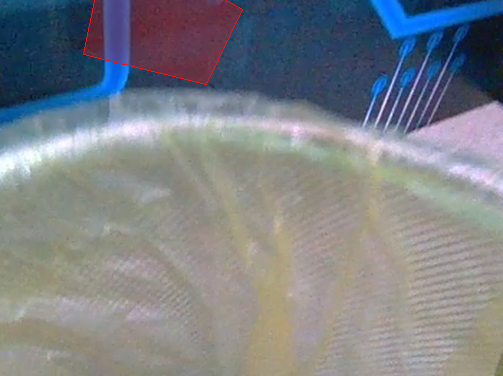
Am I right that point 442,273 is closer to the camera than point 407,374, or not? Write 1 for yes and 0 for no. 1
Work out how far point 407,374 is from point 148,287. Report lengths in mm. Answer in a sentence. It's about 100 mm.
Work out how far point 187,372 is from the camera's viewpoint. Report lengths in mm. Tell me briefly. About 248 mm.
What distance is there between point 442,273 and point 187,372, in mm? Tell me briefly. About 123 mm.
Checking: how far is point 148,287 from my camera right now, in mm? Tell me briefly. Depth: 201 mm.
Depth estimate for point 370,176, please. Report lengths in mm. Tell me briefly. 171 mm from the camera.
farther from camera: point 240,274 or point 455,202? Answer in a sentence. It would be point 240,274.
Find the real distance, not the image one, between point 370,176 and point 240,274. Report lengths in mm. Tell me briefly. Approximately 61 mm.
